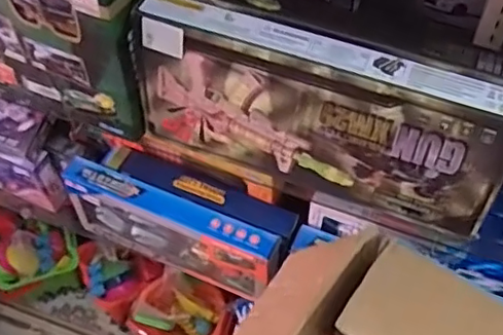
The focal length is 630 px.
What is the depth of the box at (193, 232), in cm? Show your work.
Opposite edges: (62, 172), (281, 261)
Real size ≈ 38.6 cm
Size in pixels = √((281 - 62)² + (261 - 172)²) = 236 px
Distance from the camera = focal length × real size / size in pixels = 630 × 38.6 / 236 = 103.0 cm
